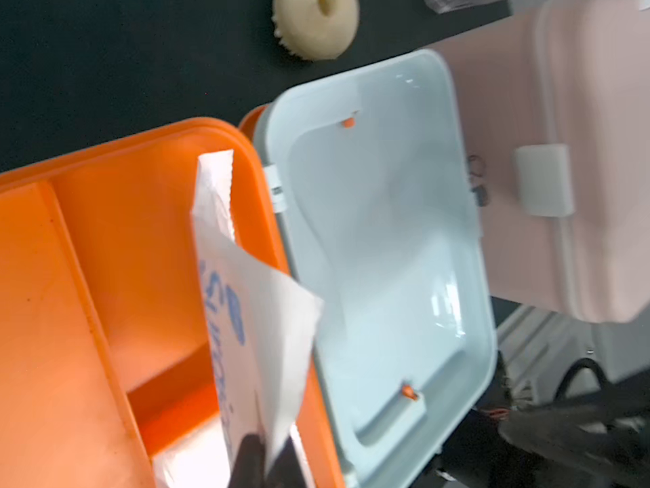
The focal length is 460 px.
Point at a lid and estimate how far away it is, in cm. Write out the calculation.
Location: (358, 138)
Edges: (343, 73), (441, 442)
Apparent size = sqrt((441 - 343)**2 + (442 - 73)**2) = 382 px
Real size ~ 21.7 cm
Distance from the camera = focal length * real size / apparent size = 460 * 21.7 / 382 = 26.1 cm
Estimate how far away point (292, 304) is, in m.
0.085
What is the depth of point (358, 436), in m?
0.264
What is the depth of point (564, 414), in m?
0.191
